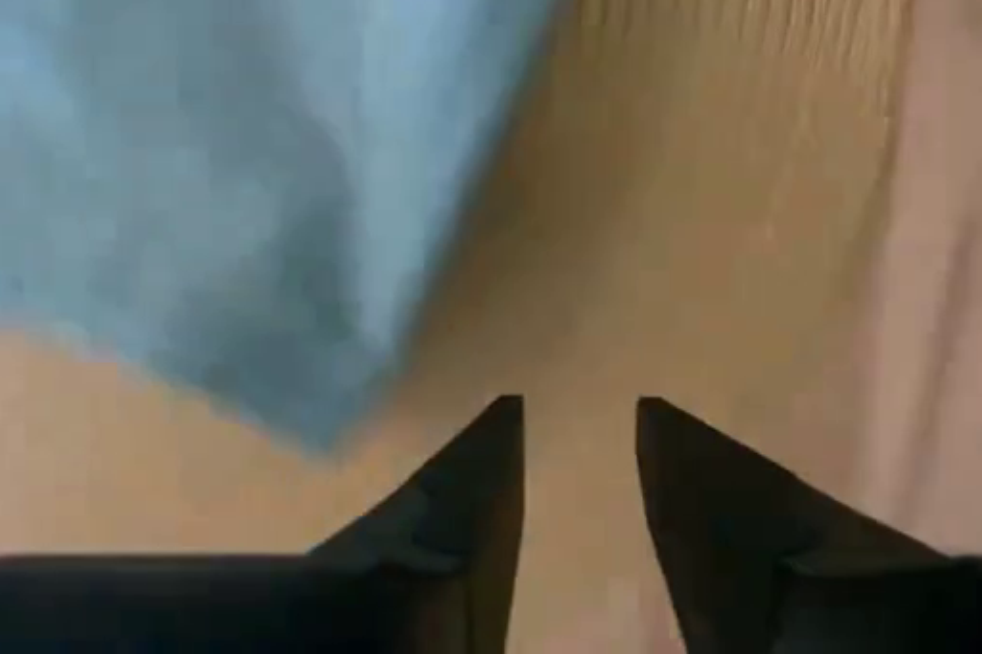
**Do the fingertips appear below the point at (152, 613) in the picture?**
No

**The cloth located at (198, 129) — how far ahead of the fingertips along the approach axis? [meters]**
0.030 m

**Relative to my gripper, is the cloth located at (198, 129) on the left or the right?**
Left

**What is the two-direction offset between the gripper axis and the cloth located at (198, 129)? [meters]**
Left: 0.074 m; up: 0.048 m

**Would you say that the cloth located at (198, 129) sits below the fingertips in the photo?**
No

